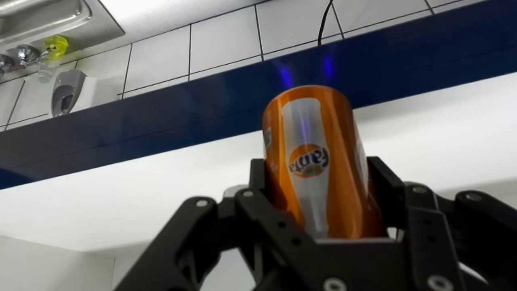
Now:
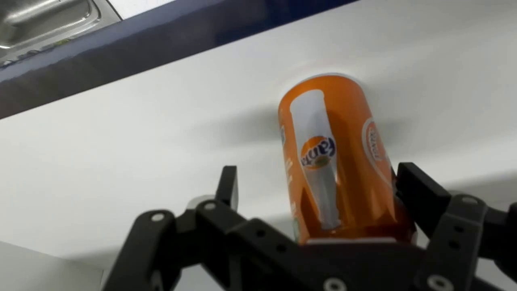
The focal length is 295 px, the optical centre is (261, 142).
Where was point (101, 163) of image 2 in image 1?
[133, 195]
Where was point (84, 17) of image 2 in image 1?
[74, 14]
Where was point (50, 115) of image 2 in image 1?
[103, 171]
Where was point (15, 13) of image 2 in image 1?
[2, 6]
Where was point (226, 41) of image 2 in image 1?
[233, 133]
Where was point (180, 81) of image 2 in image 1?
[200, 153]
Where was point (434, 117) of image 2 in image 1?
hidden
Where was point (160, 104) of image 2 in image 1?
[184, 164]
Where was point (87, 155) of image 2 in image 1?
[124, 191]
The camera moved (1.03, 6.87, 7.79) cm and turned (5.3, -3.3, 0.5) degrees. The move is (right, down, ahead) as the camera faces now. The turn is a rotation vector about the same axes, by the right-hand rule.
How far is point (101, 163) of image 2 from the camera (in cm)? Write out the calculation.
Same point in image 1: (133, 195)
Lens distortion: small
Corrected for the turn = (133, 195) rotated by (-5.3, 3.3, -0.5) degrees = (151, 223)
Disparity in y = 223 − 163 = 60 px
Pixels from centre = 223 − 142 = 81 px
Depth = (focal length × move down − pixels from centre × move ahead) ÷ disparity = (295 × 6.87 − 81 × 7.79) ÷ 60 = (2026.65 − 630.99) ÷ 60 = 1395.66 ÷ 60 = 23.3 cm
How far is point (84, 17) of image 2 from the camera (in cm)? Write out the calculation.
Same point in image 1: (74, 14)
Lens distortion: small
Corrected for the turn = (74, 14) rotated by (-5.3, 3.3, -0.5) degrees = (102, 50)
Disparity in y = 50 − 17 = 33 px
Pixels from centre = 50 − 142 = -92 px
Depth = (focal length × move down − pixels from centre × move ahead) ÷ disparity = (295 × 6.87 − (-92) × 7.79) ÷ 33 = (2026.65 − (-716.68)) ÷ 33 = 2743.33 ÷ 33 = 83.1 cm
